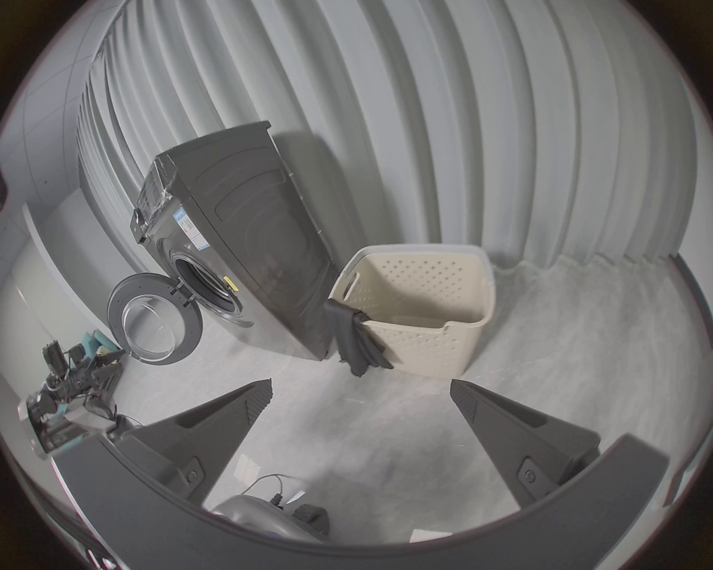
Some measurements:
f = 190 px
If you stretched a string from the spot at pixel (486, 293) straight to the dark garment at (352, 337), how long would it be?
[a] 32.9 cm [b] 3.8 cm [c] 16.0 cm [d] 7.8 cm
[a] 32.9 cm

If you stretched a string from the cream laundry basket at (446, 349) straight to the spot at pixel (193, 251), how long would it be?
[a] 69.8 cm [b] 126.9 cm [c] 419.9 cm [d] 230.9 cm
[a] 69.8 cm

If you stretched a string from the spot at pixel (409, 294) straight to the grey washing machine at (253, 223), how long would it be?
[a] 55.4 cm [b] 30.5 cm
[a] 55.4 cm

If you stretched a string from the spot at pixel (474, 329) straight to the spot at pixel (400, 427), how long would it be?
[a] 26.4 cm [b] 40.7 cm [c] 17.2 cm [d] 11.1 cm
[b] 40.7 cm

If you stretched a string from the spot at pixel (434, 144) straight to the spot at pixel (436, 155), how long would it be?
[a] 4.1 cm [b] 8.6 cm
[a] 4.1 cm

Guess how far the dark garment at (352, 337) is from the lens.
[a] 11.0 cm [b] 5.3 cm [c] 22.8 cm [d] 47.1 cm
[d] 47.1 cm

